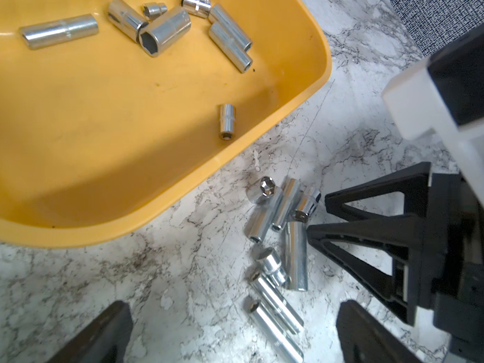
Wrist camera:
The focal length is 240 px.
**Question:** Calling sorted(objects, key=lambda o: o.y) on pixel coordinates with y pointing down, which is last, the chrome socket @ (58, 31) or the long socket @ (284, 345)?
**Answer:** The long socket

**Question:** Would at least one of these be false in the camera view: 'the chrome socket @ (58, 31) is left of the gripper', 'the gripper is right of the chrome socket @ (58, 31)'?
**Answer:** No

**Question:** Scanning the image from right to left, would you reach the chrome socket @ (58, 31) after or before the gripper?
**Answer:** After

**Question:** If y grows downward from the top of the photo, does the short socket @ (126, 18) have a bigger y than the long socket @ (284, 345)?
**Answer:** No

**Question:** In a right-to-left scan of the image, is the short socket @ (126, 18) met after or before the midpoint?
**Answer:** After

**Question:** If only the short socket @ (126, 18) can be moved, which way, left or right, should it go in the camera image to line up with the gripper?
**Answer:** Right

